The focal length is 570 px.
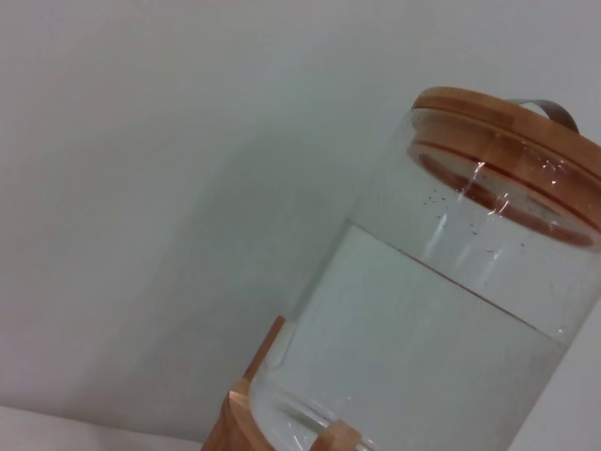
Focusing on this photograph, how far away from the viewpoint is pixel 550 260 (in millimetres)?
287

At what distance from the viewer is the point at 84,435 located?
40.2cm

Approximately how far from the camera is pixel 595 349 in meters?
0.68

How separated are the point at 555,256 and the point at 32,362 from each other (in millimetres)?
336

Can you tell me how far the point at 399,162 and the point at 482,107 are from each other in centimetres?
5.8

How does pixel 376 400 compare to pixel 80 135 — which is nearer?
pixel 376 400

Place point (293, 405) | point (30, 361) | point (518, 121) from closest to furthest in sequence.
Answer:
point (518, 121) → point (293, 405) → point (30, 361)

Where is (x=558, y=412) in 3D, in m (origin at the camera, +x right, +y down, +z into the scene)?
(0.311, 0.218, 0.681)

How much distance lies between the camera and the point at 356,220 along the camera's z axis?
1.061 feet

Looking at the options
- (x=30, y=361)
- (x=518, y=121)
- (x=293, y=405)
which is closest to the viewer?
(x=518, y=121)

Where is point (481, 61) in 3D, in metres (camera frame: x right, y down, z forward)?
(0.149, -0.133, 0.461)

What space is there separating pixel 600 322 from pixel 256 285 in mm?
441

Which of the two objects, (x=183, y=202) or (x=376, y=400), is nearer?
(x=376, y=400)

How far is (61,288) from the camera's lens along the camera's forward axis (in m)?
0.39

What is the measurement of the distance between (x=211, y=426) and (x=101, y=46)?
0.986 feet

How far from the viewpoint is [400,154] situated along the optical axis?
331 mm

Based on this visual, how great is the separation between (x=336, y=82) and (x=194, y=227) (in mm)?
149

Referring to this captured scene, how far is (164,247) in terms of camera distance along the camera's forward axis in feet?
1.35

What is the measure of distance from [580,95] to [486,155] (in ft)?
0.94

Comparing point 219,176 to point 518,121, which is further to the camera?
point 219,176

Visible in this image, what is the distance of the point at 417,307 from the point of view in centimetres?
28.8

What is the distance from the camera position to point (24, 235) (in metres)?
0.37

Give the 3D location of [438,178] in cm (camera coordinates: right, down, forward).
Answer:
(7.5, -2.6, 29.8)
